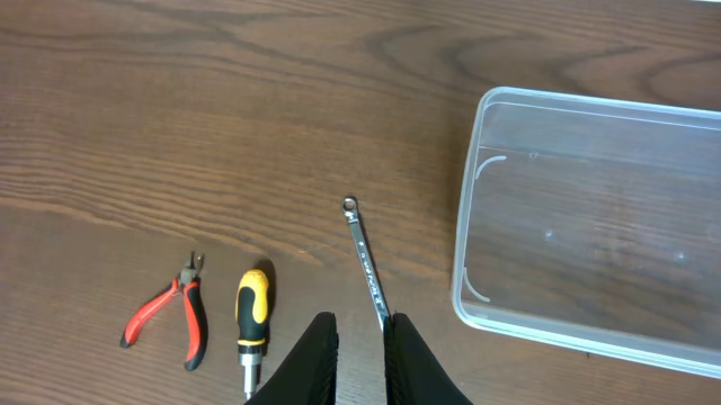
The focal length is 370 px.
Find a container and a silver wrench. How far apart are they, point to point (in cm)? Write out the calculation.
Container: at (587, 263), depth: about 34.4 cm
Silver wrench: at (349, 201), depth: about 37.5 cm
Difference in the image plane: about 23.4 cm
Depth difference = 37.5 - 34.4 = 3.1 cm
Straight-line distance = sqrt(difference in the image plane^2 + depth difference^2) = sqrt(23.4^2 + 3.1^2) = 23.6 cm
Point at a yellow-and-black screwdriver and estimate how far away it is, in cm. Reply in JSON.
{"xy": [251, 302], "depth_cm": 33.5}
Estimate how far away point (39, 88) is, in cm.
44.0
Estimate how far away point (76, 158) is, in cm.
41.4
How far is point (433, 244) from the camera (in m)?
0.361
